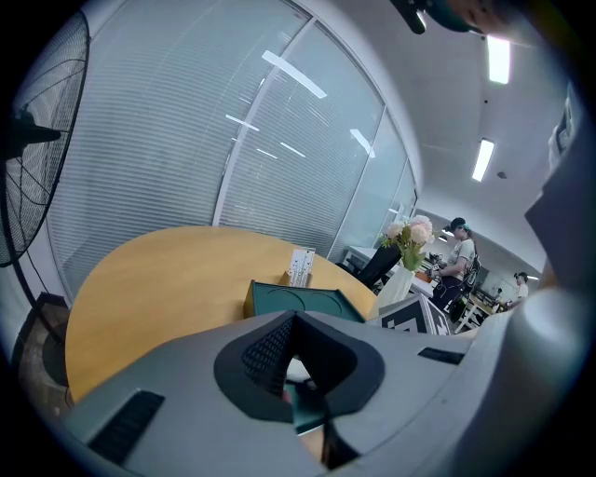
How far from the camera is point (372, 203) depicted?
1.670 meters

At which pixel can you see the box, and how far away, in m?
[307, 300], 0.307 m

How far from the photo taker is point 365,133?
1100mm

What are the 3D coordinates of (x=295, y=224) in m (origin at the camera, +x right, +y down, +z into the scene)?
(-0.028, -0.105, 1.078)

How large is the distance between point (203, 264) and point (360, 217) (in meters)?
1.663

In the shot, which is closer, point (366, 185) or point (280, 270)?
point (280, 270)

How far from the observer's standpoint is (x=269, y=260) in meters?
0.581

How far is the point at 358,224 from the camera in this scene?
1.648 metres

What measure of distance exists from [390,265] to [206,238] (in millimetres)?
1064

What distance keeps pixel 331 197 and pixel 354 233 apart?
2.287 ft

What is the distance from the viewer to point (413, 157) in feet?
6.631

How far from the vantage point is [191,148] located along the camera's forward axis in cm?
49.9

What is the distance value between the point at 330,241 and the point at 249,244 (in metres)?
0.977

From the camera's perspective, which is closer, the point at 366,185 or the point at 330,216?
the point at 330,216

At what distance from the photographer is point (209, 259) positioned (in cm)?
41.4

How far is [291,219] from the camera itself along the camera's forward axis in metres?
1.034

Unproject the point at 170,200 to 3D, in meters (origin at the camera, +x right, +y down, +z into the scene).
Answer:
(-0.627, -0.185, 0.534)

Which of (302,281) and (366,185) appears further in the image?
(366,185)
